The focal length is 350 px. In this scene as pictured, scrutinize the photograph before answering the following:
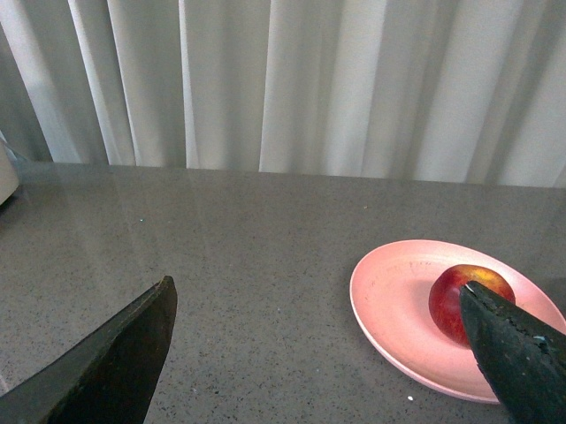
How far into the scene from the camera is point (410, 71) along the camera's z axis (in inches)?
24.07

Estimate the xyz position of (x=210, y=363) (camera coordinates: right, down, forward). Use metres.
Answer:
(-0.072, 0.148, 0.354)

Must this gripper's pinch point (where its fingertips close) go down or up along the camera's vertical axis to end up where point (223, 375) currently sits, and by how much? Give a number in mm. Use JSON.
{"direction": "down", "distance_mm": 134}

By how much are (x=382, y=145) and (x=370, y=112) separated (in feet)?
0.245

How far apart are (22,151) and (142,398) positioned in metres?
0.896

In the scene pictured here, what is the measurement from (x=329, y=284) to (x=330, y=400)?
6.08 inches

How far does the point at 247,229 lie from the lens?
0.562 metres

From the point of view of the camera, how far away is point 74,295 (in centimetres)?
43.6

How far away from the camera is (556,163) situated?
67.7 cm

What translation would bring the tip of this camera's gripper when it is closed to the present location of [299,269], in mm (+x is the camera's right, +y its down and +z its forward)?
(14, 50, 376)

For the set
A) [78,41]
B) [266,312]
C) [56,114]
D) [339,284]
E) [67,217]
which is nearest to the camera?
[266,312]

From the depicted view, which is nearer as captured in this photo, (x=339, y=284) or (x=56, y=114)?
(x=339, y=284)

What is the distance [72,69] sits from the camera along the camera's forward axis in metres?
0.672

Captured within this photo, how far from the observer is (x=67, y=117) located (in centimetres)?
70.8

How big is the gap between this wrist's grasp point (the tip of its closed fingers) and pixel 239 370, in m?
0.284

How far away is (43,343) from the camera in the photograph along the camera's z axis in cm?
37.5

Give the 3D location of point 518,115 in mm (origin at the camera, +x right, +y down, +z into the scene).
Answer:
(439, -189, 649)

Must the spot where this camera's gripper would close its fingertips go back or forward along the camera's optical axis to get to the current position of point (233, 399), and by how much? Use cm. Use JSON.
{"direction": "forward", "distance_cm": 22.1}

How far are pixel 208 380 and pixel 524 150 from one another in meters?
0.693

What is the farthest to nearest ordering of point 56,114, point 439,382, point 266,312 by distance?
point 56,114 > point 266,312 > point 439,382

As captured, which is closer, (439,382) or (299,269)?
(439,382)

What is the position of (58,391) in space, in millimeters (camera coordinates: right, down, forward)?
(-39, 30, 61)

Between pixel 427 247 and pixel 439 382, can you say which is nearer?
pixel 439 382

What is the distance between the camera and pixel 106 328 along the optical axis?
0.077 meters

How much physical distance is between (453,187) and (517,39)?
26.6 cm

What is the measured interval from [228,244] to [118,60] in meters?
0.391

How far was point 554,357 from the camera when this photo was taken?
0.069 meters
